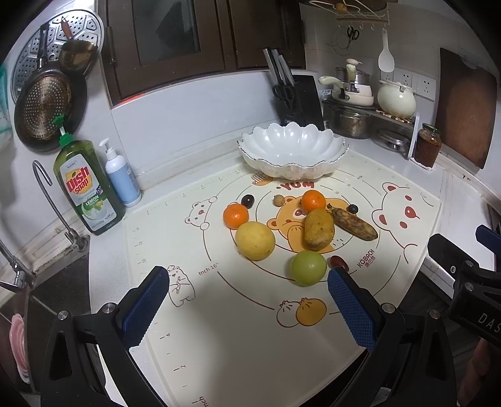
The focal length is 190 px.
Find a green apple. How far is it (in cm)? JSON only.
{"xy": [308, 268], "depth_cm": 22.6}
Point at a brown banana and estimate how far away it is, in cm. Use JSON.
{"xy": [355, 223], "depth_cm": 28.7}
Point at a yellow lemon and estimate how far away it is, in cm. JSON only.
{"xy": [255, 240], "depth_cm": 26.1}
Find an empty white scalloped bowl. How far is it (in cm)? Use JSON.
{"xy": [292, 150], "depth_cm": 54.3}
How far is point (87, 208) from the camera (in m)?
0.321
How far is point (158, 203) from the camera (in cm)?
43.3
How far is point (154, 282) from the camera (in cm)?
8.7
